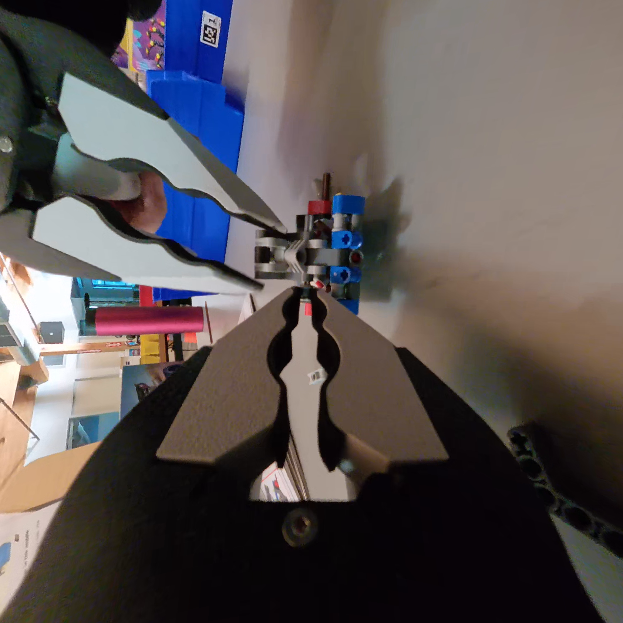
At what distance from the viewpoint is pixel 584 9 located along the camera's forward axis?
0.295 feet

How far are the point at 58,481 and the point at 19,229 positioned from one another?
1.419 ft

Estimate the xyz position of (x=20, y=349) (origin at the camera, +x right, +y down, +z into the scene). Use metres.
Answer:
(-4.780, 0.648, 4.744)

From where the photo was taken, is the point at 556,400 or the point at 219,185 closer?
the point at 556,400

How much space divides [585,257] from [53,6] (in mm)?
265

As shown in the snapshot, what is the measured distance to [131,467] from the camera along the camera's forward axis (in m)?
0.060

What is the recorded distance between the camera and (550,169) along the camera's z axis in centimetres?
9.6

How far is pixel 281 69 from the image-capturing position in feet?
0.900

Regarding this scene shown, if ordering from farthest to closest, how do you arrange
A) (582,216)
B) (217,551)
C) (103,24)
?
(103,24), (582,216), (217,551)

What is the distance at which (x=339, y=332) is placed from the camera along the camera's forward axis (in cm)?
10.3

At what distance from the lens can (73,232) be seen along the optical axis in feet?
0.426

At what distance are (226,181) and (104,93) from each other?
0.055 meters

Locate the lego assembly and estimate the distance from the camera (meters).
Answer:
(317, 251), 0.141 meters

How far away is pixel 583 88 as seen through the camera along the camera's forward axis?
0.090 metres

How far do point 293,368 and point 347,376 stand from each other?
176 millimetres

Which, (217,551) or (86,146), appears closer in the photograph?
(217,551)

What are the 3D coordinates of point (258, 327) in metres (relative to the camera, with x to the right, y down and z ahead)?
(-0.019, 0.006, 0.105)

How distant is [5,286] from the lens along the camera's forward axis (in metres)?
4.216
